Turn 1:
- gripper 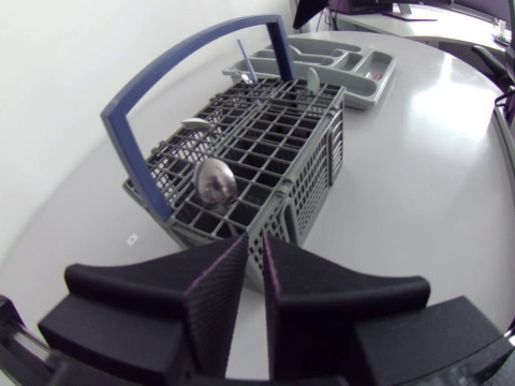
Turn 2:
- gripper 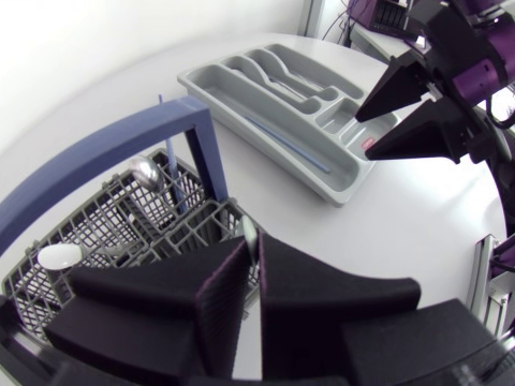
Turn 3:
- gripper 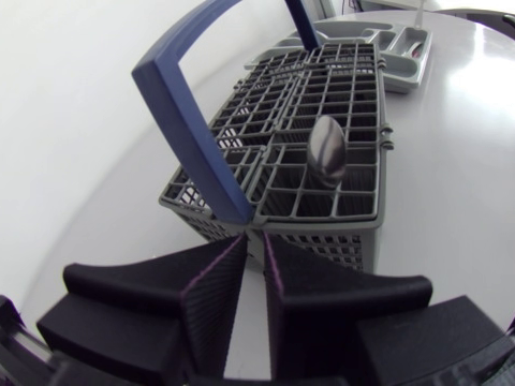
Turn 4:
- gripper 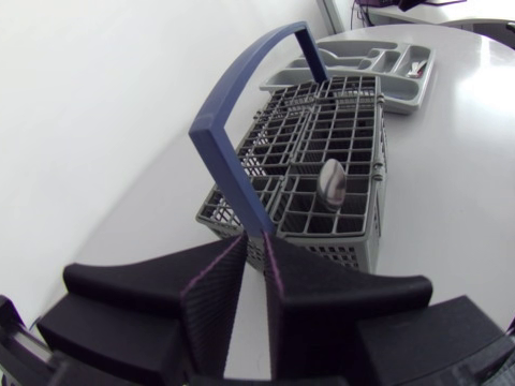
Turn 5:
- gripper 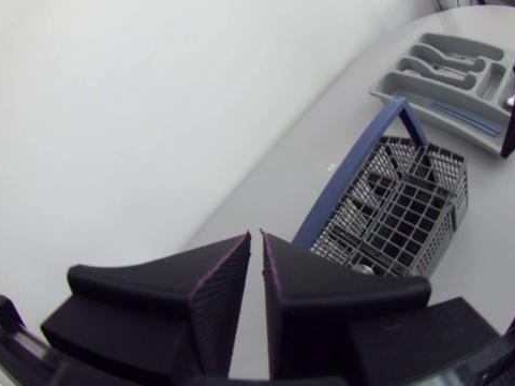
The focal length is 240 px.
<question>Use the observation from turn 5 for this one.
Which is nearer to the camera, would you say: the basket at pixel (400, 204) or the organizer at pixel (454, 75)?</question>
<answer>the basket</answer>
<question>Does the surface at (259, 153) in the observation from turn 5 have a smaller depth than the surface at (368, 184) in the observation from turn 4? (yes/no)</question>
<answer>no</answer>
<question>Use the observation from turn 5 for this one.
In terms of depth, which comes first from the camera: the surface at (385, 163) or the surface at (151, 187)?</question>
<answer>the surface at (385, 163)</answer>
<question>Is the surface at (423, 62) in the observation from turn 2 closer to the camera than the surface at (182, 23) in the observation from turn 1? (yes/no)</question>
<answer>yes</answer>
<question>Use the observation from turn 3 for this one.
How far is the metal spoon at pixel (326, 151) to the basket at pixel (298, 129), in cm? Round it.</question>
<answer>6 cm</answer>
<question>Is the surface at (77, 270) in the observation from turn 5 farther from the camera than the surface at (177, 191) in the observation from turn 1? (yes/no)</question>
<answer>no</answer>
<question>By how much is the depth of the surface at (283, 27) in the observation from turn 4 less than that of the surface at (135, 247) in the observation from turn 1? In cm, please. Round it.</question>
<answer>12 cm</answer>
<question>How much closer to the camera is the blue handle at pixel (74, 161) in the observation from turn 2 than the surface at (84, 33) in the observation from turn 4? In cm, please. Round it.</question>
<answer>33 cm</answer>
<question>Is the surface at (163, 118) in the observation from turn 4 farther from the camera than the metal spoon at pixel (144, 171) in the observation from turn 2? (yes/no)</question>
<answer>yes</answer>
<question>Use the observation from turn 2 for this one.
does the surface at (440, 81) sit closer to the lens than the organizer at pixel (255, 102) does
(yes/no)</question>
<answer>yes</answer>
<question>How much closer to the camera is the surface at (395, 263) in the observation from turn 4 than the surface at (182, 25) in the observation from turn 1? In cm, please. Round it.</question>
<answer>43 cm</answer>
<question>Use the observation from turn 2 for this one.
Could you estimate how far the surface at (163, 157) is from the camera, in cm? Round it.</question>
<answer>20 cm</answer>
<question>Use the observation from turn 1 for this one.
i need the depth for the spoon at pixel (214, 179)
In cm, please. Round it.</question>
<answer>16 cm</answer>
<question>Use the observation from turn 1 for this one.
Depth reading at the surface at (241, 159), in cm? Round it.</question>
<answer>20 cm</answer>
